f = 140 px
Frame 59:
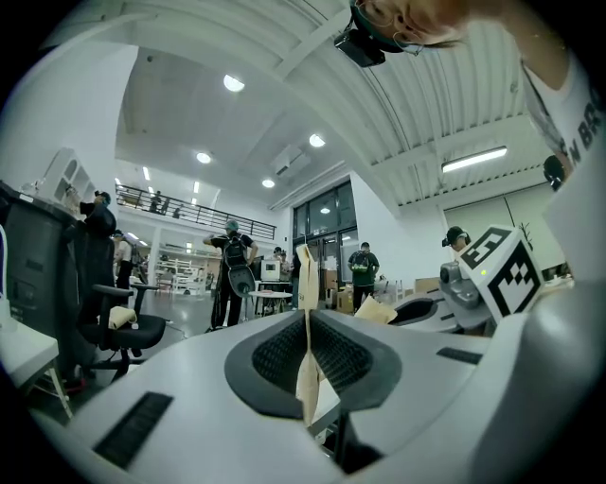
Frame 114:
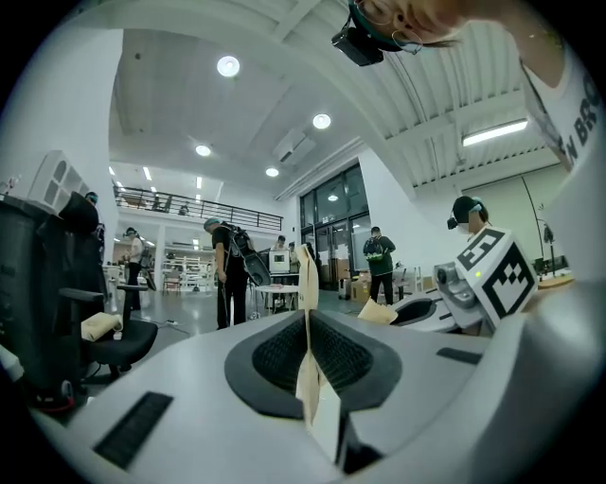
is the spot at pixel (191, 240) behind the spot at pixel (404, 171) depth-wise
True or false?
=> true
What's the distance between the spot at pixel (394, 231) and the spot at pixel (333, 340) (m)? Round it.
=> approx 3.9 m
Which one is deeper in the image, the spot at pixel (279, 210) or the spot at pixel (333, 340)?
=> The spot at pixel (279, 210) is farther.
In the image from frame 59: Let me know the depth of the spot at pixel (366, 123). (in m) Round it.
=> 1.4 m from the camera.
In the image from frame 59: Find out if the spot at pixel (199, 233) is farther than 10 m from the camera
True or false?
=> false
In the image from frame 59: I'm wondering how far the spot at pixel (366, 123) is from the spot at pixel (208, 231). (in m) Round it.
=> It's about 5.9 m.
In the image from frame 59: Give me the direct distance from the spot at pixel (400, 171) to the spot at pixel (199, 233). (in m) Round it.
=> Close to 6.5 m.
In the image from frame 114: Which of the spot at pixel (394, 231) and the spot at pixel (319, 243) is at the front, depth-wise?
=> The spot at pixel (394, 231) is closer.
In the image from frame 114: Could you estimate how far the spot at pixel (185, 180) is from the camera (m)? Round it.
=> 5.4 m from the camera.
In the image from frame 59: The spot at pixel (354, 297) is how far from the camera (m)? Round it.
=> Looks like 2.9 m.
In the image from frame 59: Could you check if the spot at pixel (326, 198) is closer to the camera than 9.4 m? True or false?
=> true
